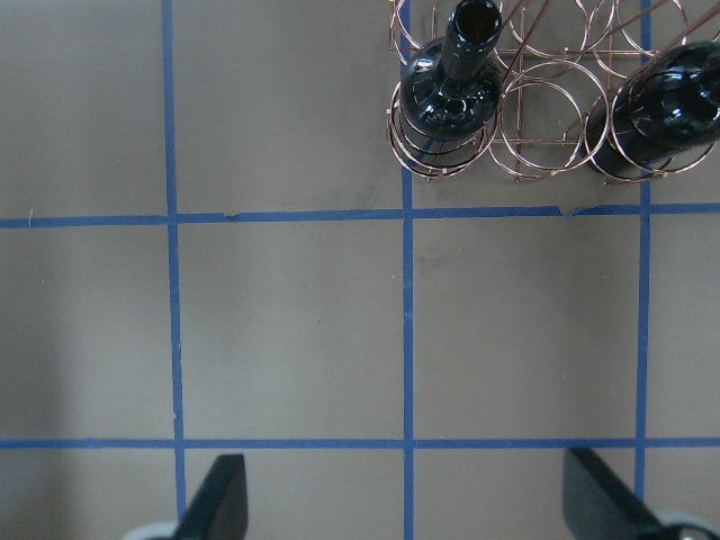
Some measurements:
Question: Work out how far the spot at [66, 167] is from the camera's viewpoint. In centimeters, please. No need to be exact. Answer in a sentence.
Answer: From the viewpoint of this photo, the spot at [66, 167] is 54 cm away.

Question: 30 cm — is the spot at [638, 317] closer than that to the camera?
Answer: Nope.

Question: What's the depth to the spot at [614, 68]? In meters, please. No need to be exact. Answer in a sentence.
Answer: The spot at [614, 68] is at a depth of 0.51 m.

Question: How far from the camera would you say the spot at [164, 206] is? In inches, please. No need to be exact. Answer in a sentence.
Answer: The spot at [164, 206] has a depth from the camera of 21 in.

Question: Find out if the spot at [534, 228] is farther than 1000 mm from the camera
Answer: Nope.

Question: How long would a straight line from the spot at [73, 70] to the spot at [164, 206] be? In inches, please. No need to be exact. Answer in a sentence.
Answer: The straight-line distance between the spot at [73, 70] and the spot at [164, 206] is 7 in.

